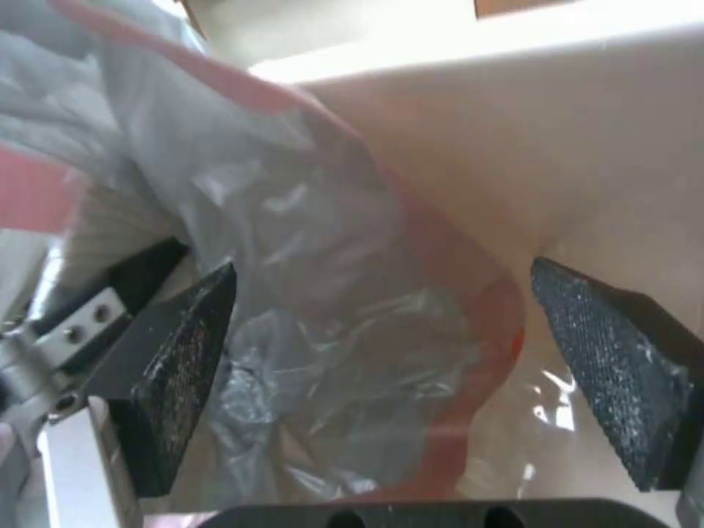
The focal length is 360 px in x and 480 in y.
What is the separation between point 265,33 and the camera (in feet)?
1.40

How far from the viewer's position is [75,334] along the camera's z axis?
0.484 ft

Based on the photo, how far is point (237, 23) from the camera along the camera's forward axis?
0.44 m

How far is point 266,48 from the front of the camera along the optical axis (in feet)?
1.45

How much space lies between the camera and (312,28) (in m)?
0.39

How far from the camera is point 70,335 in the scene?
14.6cm

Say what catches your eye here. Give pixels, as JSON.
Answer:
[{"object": "trash can", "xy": [557, 138]}, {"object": "garbage bag", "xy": [323, 294]}]
